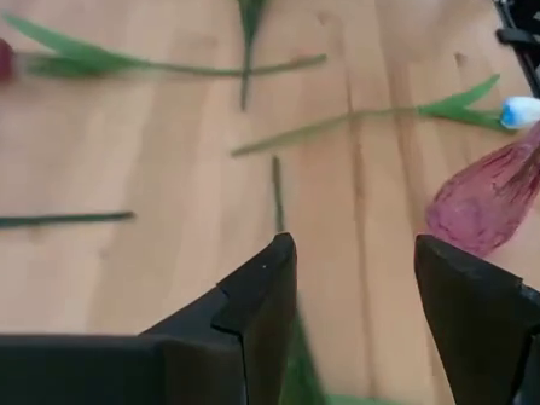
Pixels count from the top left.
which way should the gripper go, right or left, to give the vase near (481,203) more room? left
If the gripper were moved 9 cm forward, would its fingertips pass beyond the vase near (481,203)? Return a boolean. false
